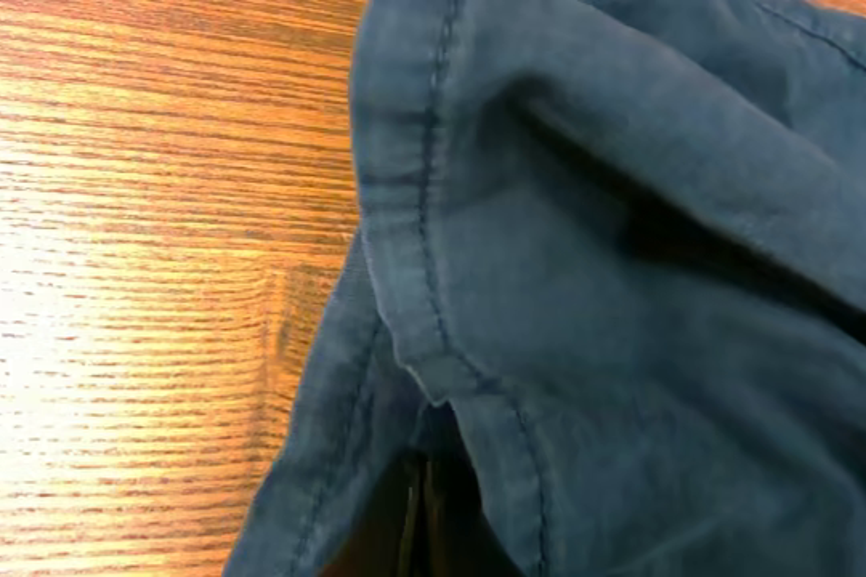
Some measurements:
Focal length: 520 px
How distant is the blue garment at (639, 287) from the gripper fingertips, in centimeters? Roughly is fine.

7

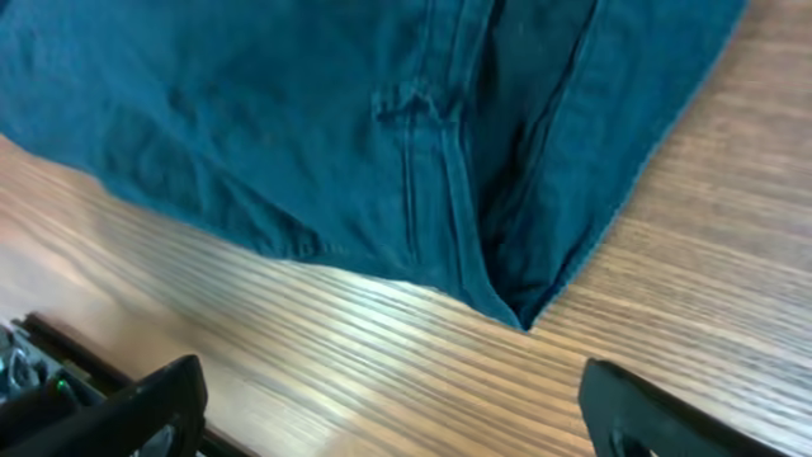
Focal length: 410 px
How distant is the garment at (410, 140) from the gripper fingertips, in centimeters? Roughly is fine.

8

